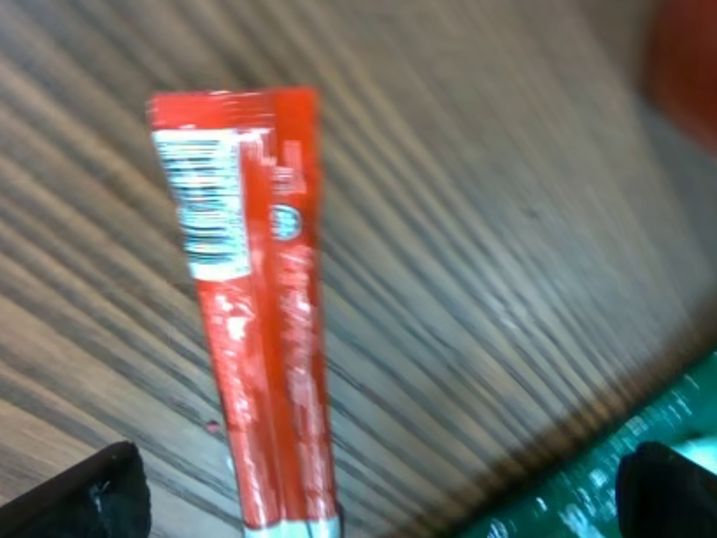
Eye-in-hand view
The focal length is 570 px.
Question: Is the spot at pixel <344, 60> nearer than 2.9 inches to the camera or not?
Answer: No

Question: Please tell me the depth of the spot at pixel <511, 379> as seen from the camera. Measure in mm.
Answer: ~174 millimeters

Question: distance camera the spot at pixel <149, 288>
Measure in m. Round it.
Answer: ~0.14 meters

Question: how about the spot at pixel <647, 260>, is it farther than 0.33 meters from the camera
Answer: No

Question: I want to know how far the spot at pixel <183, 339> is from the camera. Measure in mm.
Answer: ~145 millimeters

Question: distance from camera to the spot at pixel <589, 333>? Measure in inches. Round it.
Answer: ~7 inches

